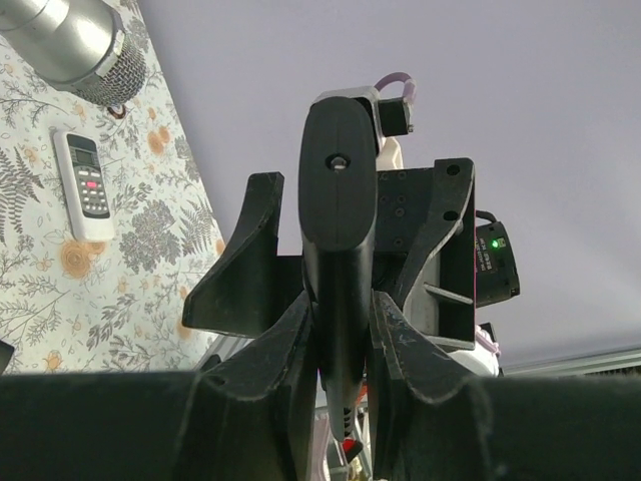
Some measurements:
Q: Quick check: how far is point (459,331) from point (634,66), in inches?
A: About 29.6 inches
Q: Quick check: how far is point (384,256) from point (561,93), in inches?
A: About 26.4 inches
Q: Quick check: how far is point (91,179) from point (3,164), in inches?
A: About 3.9 inches
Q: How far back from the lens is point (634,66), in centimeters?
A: About 68.8 centimeters
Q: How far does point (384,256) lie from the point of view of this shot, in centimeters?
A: About 24.5 centimeters
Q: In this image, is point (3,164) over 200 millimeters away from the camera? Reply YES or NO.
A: YES
